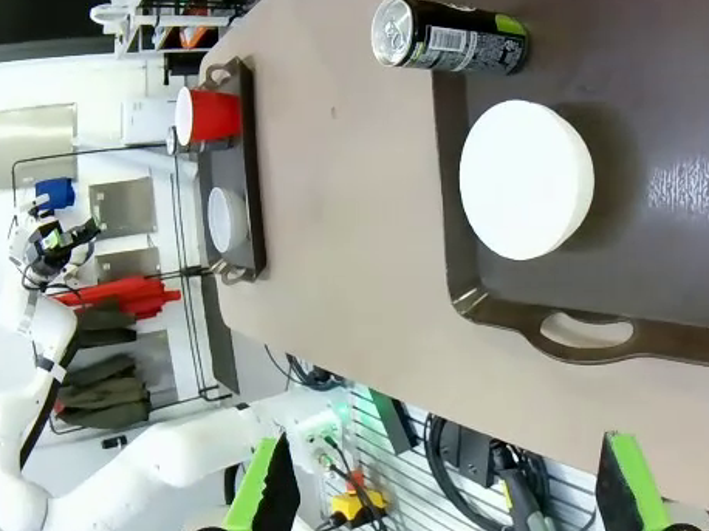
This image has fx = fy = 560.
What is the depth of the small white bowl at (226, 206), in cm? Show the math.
Real size ≈ 10.3 cm
Edge pixels: (228, 191), (228, 250)
Size in the image = 250 - 191 = 59 px
Distance from the camera = focal length * real size / size in the image = 560 * 10.3 / 59 = 97.8 cm
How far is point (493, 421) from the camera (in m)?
0.541
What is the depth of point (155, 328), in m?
4.031
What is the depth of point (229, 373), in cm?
416.7
